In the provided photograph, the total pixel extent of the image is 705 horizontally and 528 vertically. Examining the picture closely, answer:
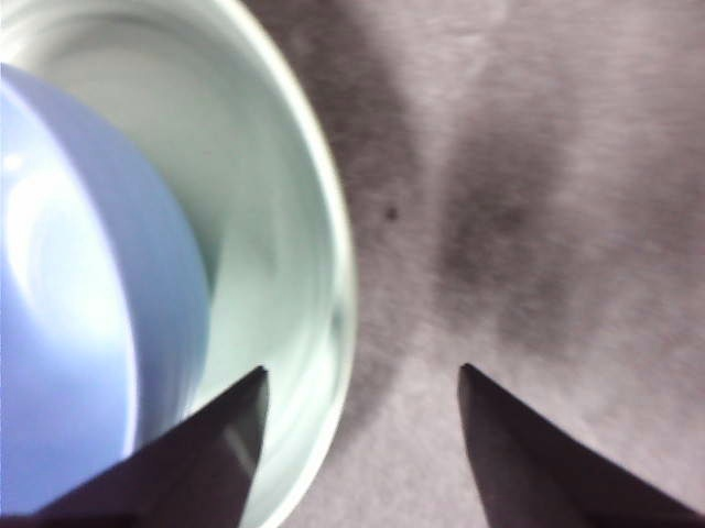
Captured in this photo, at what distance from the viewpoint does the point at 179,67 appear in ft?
0.493

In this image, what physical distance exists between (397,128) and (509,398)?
0.241 feet

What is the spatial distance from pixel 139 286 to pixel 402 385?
7.7 centimetres

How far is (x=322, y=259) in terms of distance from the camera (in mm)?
144

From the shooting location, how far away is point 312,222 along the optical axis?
14.3cm

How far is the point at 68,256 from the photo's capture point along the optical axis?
163 mm

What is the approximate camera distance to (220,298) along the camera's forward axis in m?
0.157

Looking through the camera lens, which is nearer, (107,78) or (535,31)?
(535,31)

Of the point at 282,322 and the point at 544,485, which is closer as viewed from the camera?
the point at 544,485

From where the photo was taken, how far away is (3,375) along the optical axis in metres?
0.165

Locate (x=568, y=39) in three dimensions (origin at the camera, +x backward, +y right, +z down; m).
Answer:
(-0.116, 0.048, -0.052)

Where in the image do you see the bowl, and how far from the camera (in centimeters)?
(78,330), 16.5 centimeters

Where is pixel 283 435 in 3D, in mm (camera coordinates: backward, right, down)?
(-154, -24, 53)

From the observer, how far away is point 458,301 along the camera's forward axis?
0.133 metres

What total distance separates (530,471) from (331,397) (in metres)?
0.071

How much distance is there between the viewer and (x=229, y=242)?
6.04 inches

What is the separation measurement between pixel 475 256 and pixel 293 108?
0.059 m

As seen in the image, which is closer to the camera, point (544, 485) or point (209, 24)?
point (544, 485)
